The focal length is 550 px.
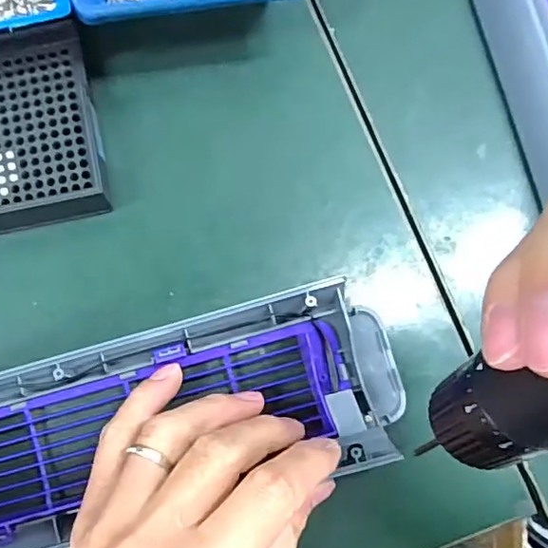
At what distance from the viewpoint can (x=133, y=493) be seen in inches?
7.53

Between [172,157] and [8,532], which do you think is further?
[172,157]

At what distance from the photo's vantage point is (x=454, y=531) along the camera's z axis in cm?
26.6

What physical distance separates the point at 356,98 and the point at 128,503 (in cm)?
22.9

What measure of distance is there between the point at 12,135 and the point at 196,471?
0.192 meters

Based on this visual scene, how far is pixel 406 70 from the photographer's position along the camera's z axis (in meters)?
0.316

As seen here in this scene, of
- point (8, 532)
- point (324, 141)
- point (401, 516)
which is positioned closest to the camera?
point (8, 532)

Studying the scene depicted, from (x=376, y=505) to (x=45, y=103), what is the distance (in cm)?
26.3

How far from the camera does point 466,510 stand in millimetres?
272

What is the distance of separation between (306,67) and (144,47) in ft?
0.282

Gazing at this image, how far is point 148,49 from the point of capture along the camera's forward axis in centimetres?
30.5

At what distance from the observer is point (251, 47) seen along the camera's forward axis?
31.1 centimetres

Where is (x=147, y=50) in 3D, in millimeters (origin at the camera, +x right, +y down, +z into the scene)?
(-70, -116, 304)

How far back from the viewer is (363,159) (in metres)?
0.297

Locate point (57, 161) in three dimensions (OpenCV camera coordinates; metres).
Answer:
(-0.108, -0.054, 0.269)

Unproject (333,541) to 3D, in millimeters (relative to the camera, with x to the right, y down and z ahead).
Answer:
(29, 134, 263)

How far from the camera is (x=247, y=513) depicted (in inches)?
6.97

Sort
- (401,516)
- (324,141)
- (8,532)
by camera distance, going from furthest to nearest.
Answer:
(324,141) → (401,516) → (8,532)

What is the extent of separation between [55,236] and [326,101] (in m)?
0.157

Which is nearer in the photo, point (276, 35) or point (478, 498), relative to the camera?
point (478, 498)

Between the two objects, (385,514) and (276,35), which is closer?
(385,514)

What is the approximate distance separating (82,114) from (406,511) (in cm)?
25.5

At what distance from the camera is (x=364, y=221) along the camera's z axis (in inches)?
11.32
